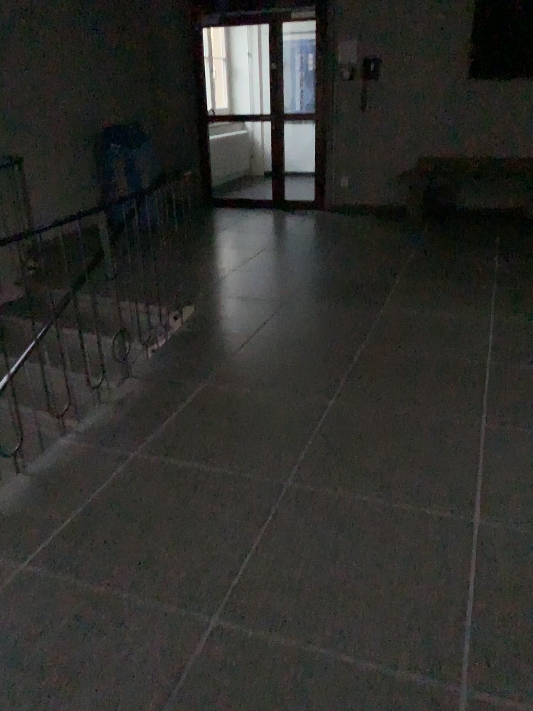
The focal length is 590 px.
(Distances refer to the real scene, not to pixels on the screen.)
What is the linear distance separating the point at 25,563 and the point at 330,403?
1500 millimetres

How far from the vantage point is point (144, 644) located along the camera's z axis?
163 cm

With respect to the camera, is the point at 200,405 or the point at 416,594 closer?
the point at 416,594

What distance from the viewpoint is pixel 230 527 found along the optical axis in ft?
6.76

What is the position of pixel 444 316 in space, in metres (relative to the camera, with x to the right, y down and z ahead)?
(1.16, -0.20, 3.84)

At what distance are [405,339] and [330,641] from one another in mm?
2205

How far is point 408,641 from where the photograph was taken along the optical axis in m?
1.61

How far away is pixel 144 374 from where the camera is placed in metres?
3.20

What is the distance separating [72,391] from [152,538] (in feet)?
6.03

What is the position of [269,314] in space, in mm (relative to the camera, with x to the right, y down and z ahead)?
(27, -228, 3977)

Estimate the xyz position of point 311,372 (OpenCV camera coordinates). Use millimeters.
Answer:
(243, 131, 3156)

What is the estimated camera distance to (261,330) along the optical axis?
3.71 metres

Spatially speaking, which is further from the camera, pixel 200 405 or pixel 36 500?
pixel 200 405

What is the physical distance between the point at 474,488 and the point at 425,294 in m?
2.25

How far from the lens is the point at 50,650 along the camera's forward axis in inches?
64.0

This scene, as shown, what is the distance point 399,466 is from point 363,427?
0.32 meters

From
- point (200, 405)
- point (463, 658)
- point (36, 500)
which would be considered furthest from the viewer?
point (200, 405)

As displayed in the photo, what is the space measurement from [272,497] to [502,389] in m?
1.41

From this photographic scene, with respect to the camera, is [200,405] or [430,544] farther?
[200,405]

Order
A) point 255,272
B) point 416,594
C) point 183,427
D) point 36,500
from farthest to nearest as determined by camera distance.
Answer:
1. point 255,272
2. point 183,427
3. point 36,500
4. point 416,594

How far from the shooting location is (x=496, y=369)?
10.3 feet

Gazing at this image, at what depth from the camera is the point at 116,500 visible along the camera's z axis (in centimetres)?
223

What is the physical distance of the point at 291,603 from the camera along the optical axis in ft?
5.72
